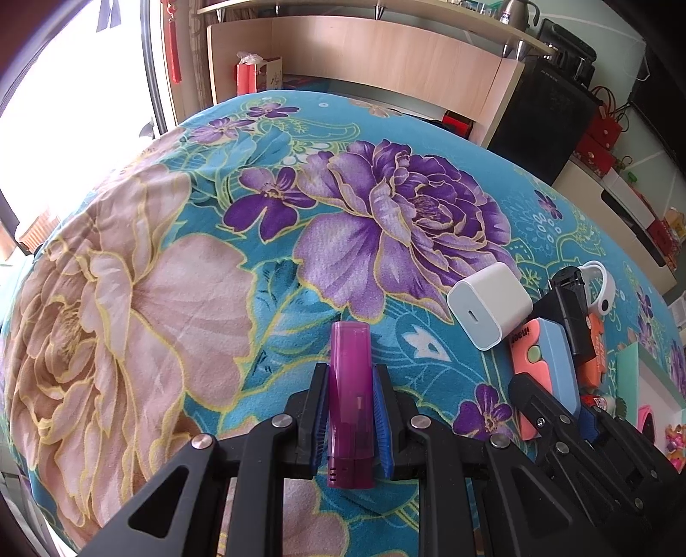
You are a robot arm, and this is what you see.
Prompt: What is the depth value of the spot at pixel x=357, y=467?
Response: 4 inches

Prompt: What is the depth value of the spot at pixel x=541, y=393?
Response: 4 inches

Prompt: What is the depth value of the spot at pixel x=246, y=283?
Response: 6 inches

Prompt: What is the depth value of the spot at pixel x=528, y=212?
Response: 9 inches

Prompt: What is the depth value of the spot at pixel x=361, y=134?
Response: 10 inches

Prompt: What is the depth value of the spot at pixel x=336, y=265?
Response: 6 inches

